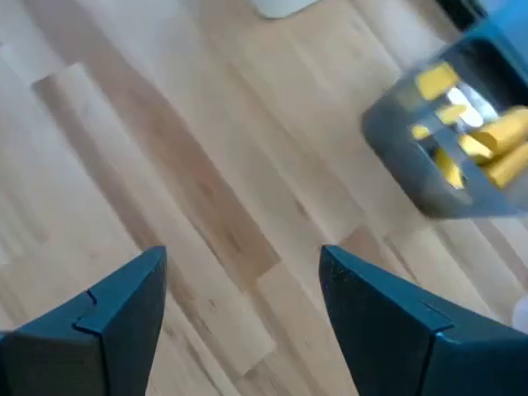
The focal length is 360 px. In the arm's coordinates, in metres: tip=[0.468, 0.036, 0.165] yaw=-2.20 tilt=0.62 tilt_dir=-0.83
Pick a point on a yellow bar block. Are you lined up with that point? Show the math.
Yellow bar block: at (518, 125)
Where the gripper would land if lowered straight down: (195, 277)
Error right in the image ≈ 0.300 m
Error up in the image ≈ 0.140 m
Image right, in the arm's axes = (cos(yaw), sin(yaw)) = (cos(-2.20), sin(-2.20)) = (-0.589, -0.808)
Image up, in the arm's axes = (-sin(yaw), cos(yaw)) = (0.808, -0.589)
Move = error right × image right + error up × image up = 0.300 × (-0.589, -0.808) + 0.140 × (0.808, -0.589) = (-0.064, -0.325) m
New position = tip + move = (0.468, 0.036) + (-0.064, -0.325) = (0.404, -0.289) m
Length of the move = √((-0.064)² + (-0.325)²) = 0.331 m
Lined up (within 0.02 m)? 0.331 ≥ 0.02, so no
